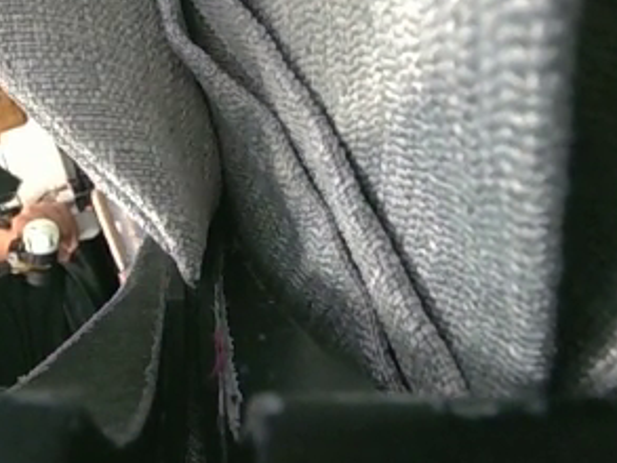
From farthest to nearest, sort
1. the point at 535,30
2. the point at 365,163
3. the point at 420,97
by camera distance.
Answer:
1. the point at 365,163
2. the point at 420,97
3. the point at 535,30

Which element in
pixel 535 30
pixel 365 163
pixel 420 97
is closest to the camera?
pixel 535 30

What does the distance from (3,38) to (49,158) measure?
0.912 meters

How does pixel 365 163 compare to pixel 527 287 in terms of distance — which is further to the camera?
pixel 365 163

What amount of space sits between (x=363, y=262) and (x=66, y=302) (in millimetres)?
1117

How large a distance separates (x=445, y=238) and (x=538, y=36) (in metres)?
0.034

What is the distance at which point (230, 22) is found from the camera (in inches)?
4.70

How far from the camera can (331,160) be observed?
0.107 m

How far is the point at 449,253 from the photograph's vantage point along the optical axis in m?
0.092

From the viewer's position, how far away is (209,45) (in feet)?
0.416

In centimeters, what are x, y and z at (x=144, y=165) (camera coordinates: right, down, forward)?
(-2.4, -1.0, 11.9)

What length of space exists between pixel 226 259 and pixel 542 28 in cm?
7.3

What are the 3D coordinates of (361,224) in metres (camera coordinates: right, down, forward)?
(0.006, -0.001, 0.106)

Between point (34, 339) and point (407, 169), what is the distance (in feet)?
3.645

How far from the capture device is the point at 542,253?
7.6 centimetres

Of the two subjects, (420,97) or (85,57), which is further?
(85,57)

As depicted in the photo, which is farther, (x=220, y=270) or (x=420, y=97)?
(x=220, y=270)

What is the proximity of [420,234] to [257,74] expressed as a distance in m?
0.037

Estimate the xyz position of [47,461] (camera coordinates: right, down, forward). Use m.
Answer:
(-0.011, 0.010, 0.035)

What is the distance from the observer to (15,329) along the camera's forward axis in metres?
1.105

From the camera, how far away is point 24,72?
110 mm

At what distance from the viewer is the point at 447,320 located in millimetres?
100

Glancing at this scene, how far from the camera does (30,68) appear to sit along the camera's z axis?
111mm
